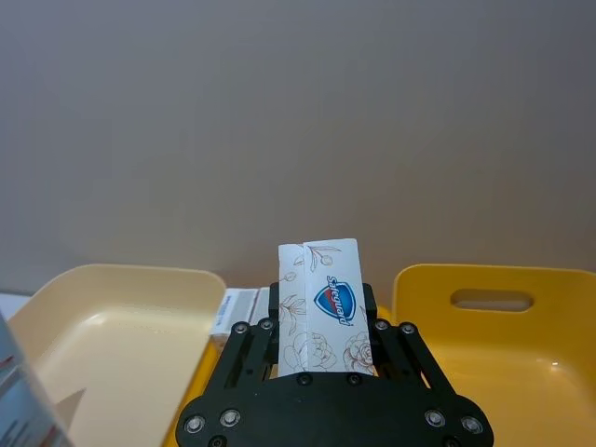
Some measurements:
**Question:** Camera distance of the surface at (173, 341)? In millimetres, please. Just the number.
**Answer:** 462

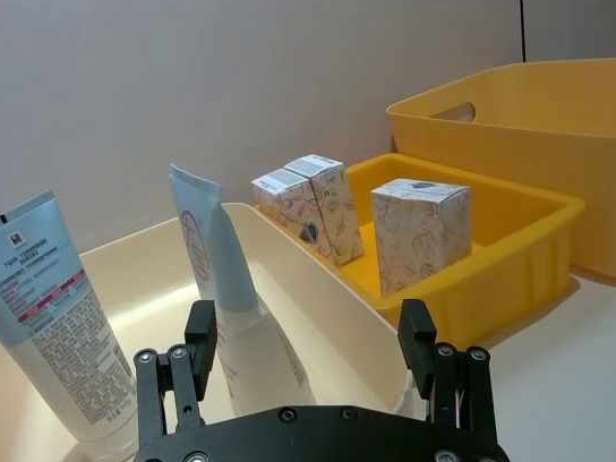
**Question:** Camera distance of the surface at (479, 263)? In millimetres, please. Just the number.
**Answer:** 276

